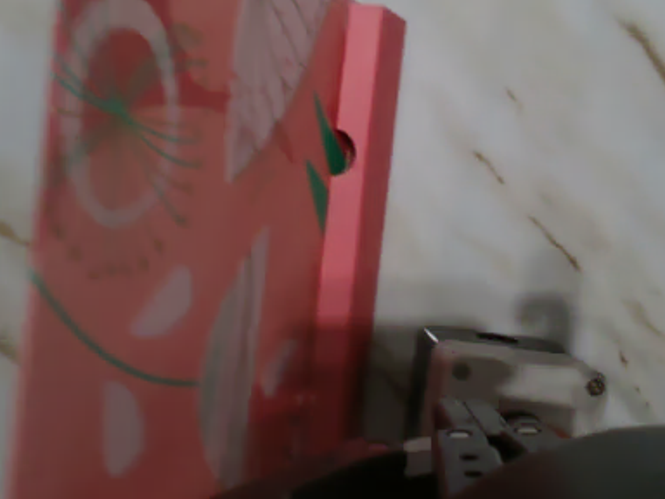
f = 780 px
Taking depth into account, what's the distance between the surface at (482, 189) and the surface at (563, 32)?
Between the surface at (482, 189) and the surface at (563, 32), the distance is 8.7 cm.
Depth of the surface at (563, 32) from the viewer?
Measured from the camera, the surface at (563, 32) is 38.7 cm away.
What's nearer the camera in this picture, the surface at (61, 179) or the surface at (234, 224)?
When the surface at (61, 179) and the surface at (234, 224) are compared by distance to the camera, the closer is the surface at (61, 179).
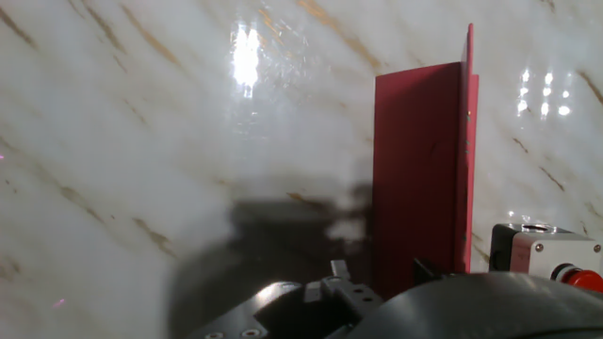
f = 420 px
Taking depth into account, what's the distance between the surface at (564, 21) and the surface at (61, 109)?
Between the surface at (564, 21) and the surface at (61, 109), the distance is 49.4 cm.
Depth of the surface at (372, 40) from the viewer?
Measured from the camera, the surface at (372, 40) is 41.3 cm away.
